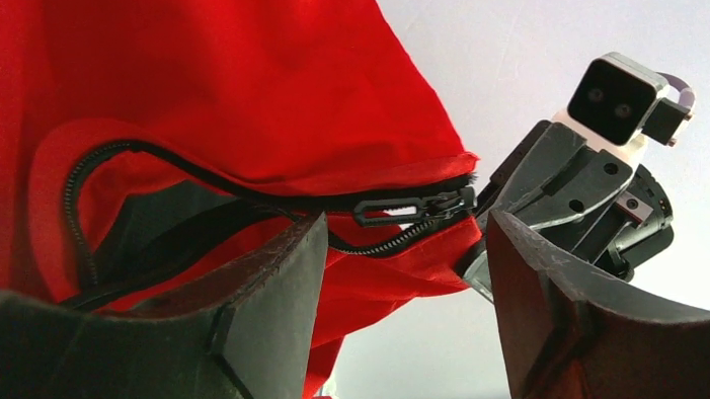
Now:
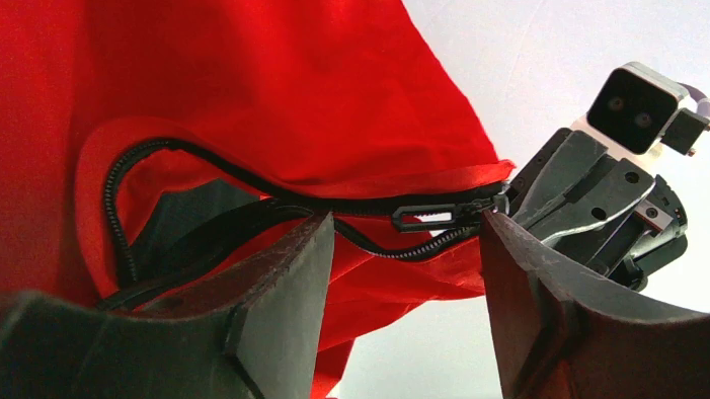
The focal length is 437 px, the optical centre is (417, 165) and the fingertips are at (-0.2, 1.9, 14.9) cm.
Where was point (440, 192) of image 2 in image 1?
[404, 187]
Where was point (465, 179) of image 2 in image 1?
[430, 172]
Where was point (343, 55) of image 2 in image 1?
[308, 52]
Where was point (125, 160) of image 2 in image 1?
[85, 163]
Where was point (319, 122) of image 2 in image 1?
[280, 120]
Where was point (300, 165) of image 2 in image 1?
[262, 164]
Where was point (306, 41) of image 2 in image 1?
[269, 38]
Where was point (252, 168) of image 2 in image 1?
[214, 168]
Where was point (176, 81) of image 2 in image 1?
[135, 82]
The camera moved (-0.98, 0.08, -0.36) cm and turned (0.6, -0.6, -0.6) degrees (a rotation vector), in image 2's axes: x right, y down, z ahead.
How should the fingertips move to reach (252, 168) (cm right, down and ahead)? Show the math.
In image 1: (214, 168)
Lens distortion: small
With the camera's turn undone = (214, 168) rotated by (-0.6, 0.6, 0.6) degrees = (219, 170)
Parallax in x = 219 - 252 = -33 px
Pixels from centre = 219 - 417 = -198 px
Depth = (focal length * move right - pixels from centre * move ahead) / parallax = (437 * (-0.98) - (-198) * (-0.36)) / (-33) = (-428.26 - 71.28) / (-33) = -499.54 / (-33) = 15.1 cm
Right of the camera = (x - centre x) * depth / focal length = (252 - 417) * 15.1 / 437 = -5.7 cm
Down from the camera = (y - centre y) * depth / focal length = (168 - 165) * 15.1 / 437 = 0.1 cm
Offset = (right, down, depth) - fingertips = (-5.7, 0.1, 15.1) - (-0.2, 1.9, 14.9) = (-5.5, -1.8, 0.2) cm
Would the fingertips close on that exact spot? no
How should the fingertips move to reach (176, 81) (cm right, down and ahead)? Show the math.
In image 1: (135, 82)
Lens distortion: small
With the camera's turn undone = (135, 82) rotated by (-0.6, 0.6, 0.6) degrees = (143, 84)
Parallax in x = 143 - 176 = -33 px
Pixels from centre = 143 - 417 = -274 px
Depth = (focal length * move right - pixels from centre * move ahead) / parallax = (437 * (-0.98) - (-274) * (-0.36)) / (-33) = (-428.26 - 98.64) / (-33) = -526.9 / (-33) = 16.0 cm
Right of the camera = (x - centre x) * depth / focal length = (176 - 417) * 16.0 / 437 = -8.8 cm
Down from the camera = (y - centre y) * depth / focal length = (81 - 165) * 16.0 / 437 = -3.1 cm
Offset = (right, down, depth) - fingertips = (-8.8, -3.1, 16.0) - (-0.2, 1.9, 14.9) = (-8.6, -5.0, 1.1) cm
Would the fingertips close on that exact spot? no
